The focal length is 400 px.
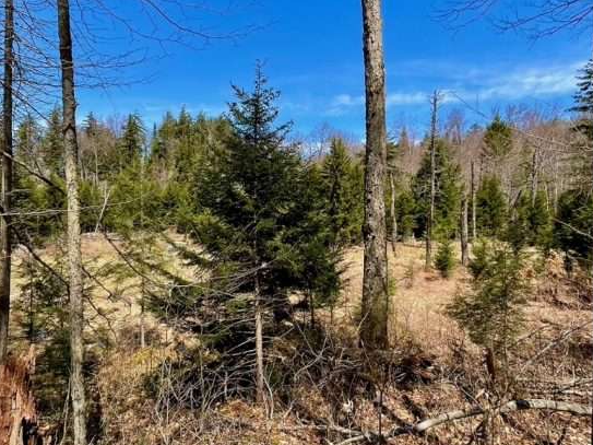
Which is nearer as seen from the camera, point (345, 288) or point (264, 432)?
point (264, 432)

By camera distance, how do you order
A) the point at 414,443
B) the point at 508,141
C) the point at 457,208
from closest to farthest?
the point at 414,443 → the point at 508,141 → the point at 457,208

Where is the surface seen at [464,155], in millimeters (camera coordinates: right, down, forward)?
(12534, -5039, 31560)

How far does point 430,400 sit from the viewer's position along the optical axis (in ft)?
20.2

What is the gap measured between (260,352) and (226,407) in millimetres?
2378

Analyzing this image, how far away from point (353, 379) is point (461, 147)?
3154 cm

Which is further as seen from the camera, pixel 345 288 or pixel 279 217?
pixel 345 288

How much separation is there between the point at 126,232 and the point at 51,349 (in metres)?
4.16

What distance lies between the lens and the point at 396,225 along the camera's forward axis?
26.4 meters

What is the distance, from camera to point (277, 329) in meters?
9.60

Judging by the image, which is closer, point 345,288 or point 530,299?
point 345,288

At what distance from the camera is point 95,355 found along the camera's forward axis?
9.32m

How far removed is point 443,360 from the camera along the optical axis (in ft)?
25.7

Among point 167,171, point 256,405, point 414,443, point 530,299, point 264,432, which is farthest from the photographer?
point 167,171

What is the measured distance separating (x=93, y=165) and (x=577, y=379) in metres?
7.30

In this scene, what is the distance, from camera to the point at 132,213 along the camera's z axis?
442 inches

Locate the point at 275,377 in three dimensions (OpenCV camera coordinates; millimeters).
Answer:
(-399, 2731, 6934)

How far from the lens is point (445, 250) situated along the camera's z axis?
62.9 ft

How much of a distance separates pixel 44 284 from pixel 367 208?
6669 millimetres

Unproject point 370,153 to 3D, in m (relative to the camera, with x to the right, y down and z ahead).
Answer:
(0.99, -0.95, 5.60)

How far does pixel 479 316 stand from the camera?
901 cm

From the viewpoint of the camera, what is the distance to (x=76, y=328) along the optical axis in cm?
415

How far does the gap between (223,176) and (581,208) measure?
38.4 ft
